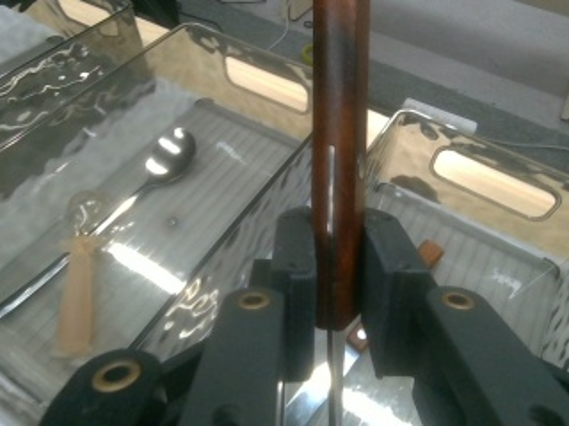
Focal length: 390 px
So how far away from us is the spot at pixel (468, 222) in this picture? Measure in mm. 294 mm
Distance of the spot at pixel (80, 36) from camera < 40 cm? yes
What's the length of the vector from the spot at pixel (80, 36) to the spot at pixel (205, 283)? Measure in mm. 230 mm
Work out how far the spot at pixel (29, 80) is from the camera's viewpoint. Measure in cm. 28.5 cm
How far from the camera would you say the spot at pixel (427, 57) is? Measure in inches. 61.8 in
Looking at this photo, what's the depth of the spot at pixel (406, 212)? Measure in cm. 30.1 cm
